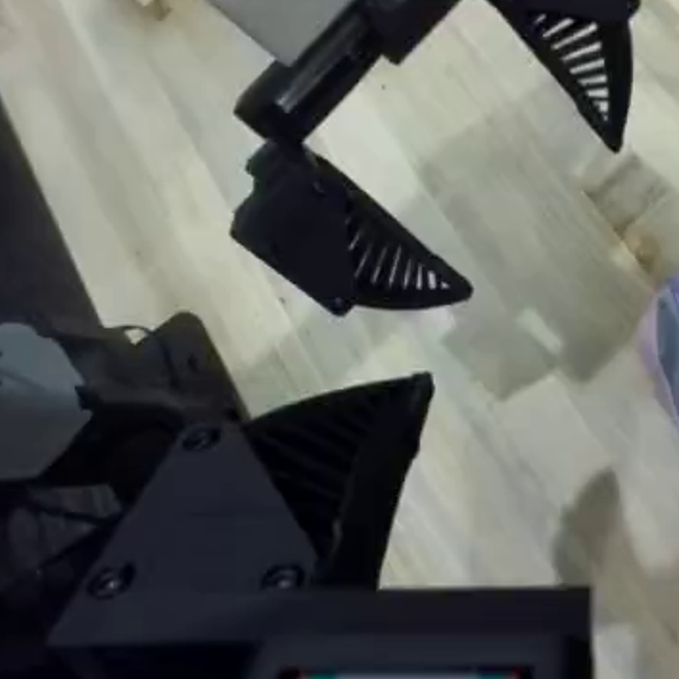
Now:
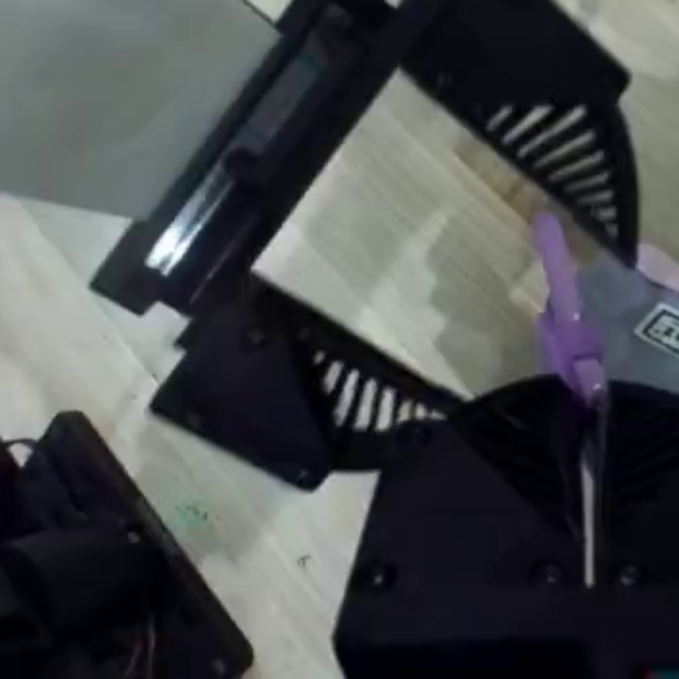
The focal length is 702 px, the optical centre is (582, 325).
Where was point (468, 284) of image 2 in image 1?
[573, 279]
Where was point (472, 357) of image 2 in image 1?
[564, 329]
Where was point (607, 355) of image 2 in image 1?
out of view
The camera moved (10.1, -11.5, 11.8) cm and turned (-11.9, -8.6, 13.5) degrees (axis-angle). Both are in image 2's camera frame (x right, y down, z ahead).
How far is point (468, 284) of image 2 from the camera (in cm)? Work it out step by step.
In image 1: (573, 279)
Lens distortion: small
With the camera's turn undone = (573, 279) rotated by (11.9, 8.6, -13.5) degrees = (651, 119)
Parallax in x = 651 - 468 = 183 px
Pixels from centre = 651 - 582 = 69 px
Depth = (focal length · move right - pixels from centre · move ahead) / parallax = (702 · 10.1 - 69 · 11.8) / 183 = (7090.2 - 814.2) / 183 = 6276 / 183 = 34.3 cm
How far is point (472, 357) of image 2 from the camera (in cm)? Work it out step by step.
In image 1: (564, 329)
Lens distortion: small
With the camera's turn undone = (564, 329) rotated by (11.9, 8.6, -13.5) degrees = (654, 173)
Parallax in y = 173 - 357 = -184 px
Pixels from centre = 173 - 325 = -152 px
Depth = (focal length · move down - pixels from centre · move ahead) / parallax = (702 · (-11.5) - (-152) · 11.8) / (-184) = (-8073 - (-1793.6)) / (-184) = -6279.4 / (-184) = 34.1 cm
